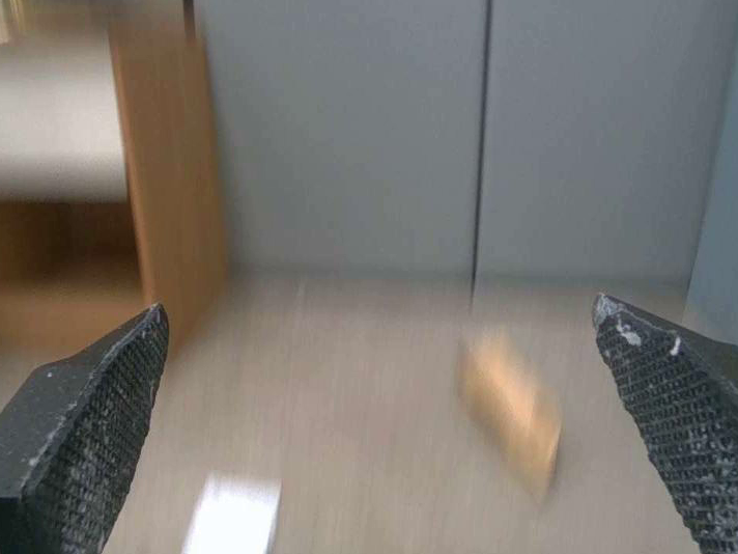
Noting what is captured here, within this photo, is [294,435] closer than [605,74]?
Yes

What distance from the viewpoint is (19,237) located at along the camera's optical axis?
0.88 metres

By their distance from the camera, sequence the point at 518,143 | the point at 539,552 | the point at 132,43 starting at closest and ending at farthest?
1. the point at 539,552
2. the point at 132,43
3. the point at 518,143

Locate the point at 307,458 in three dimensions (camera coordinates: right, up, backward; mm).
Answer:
(-75, -163, -595)

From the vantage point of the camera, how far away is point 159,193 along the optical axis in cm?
76.2

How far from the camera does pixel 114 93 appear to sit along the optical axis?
687mm

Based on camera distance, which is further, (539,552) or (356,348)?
(356,348)

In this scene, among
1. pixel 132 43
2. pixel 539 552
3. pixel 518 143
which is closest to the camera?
pixel 539 552

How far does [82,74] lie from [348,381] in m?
0.49

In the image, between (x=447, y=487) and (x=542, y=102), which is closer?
(x=447, y=487)

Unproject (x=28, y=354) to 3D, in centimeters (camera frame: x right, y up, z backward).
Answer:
(-56.0, -9.5, -78.3)

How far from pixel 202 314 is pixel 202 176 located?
196 mm

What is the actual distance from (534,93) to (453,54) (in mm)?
150

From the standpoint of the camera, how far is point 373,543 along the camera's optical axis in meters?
0.51

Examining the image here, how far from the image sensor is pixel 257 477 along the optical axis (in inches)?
22.54

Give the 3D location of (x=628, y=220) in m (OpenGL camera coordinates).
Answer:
(0.476, 0.077, -0.964)

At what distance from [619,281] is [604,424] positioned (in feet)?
1.36

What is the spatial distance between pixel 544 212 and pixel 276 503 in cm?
67.4

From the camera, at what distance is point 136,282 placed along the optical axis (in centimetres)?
87.0

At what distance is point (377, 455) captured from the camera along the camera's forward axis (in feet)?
1.97

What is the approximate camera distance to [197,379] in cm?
71.0

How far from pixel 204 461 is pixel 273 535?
5.23 inches

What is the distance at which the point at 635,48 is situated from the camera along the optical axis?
0.85 m
